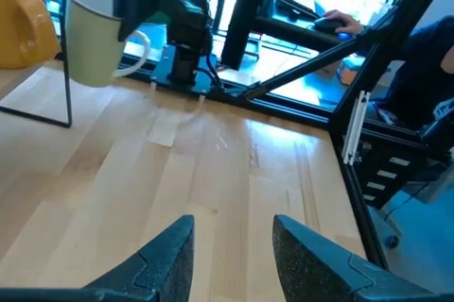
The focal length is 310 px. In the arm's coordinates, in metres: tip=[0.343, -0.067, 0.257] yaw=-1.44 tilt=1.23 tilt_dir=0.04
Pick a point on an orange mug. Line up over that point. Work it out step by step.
Orange mug: pixel (0, 29)
Going straight down, the gripper lands: below the image
Error right in the image ~ -0.215 m
Error up in the image ~ 0.263 m
Image right, in the arm's axes = (cos(yaw), sin(yaw)) = (cos(-1.44), sin(-1.44)) = (0.130, -0.991)
Image up, in the arm's axes = (-sin(yaw), cos(yaw)) = (0.991, 0.130)
Move = error right * image right + error up * image up = -0.215 * (0.130, -0.991) + 0.263 * (0.991, 0.130) = (0.233, 0.247) m
Target = tip + move = (0.343, -0.067) + (0.233, 0.247) = (0.576, 0.180) m
Length of the move = sqrt(0.233**2 + 0.247**2) = 0.340 m
Lined up before moving (within 0.02 m)? 0.340 >= 0.02, so no
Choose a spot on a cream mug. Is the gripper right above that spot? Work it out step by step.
Cream mug: pixel (95, 48)
Going straight down, the gripper lands: below the image
Error right in the image ~ -0.148 m
Error up in the image ~ 0.377 m
Image right, in the arm's axes = (cos(yaw), sin(yaw)) = (cos(-1.44), sin(-1.44)) = (0.130, -0.991)
Image up, in the arm's axes = (-sin(yaw), cos(yaw)) = (0.991, 0.130)
Move = error right * image right + error up * image up = -0.148 * (0.130, -0.991) + 0.377 * (0.991, 0.130) = (0.354, 0.196) m
Target = tip + move = (0.343, -0.067) + (0.354, 0.196) = (0.697, 0.129) m
Length of the move = sqrt(0.354**2 + 0.196**2) = 0.405 m
Lined up (within 0.02 m)? 0.405 >= 0.02, so no
